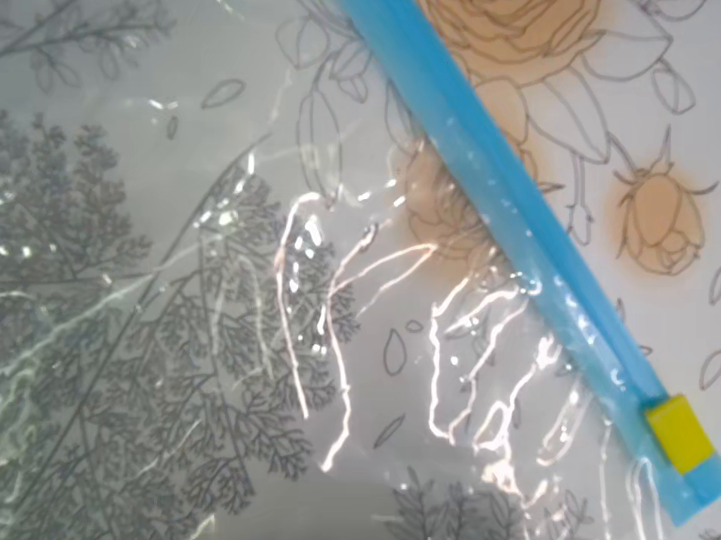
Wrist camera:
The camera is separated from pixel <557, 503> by ten centimetres.
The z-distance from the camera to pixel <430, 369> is ten centimetres.
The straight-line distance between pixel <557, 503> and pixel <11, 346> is eleven centimetres.
